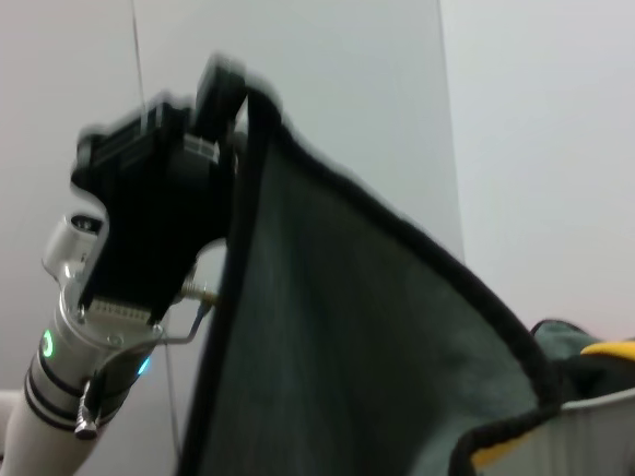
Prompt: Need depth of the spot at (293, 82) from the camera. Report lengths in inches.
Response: about 32.1 inches

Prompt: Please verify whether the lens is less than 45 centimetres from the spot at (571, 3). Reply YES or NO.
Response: NO

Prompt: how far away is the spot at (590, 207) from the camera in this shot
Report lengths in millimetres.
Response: about 704 millimetres

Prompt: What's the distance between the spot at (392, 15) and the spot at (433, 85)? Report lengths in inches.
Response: about 4.2 inches

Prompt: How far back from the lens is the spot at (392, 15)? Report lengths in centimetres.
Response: about 88.3 centimetres

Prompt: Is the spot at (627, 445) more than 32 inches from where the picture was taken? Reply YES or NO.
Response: NO

